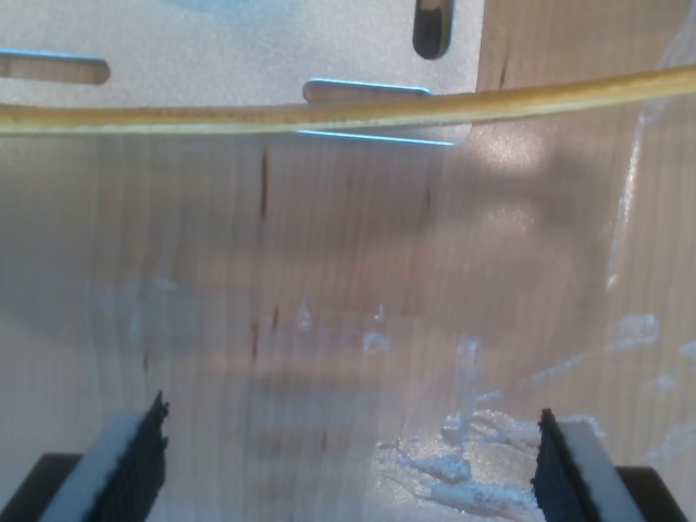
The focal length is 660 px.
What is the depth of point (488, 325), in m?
0.169
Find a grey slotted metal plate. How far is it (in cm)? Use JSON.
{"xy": [175, 53], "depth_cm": 15.2}
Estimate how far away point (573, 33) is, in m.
0.158
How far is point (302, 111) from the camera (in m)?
0.155
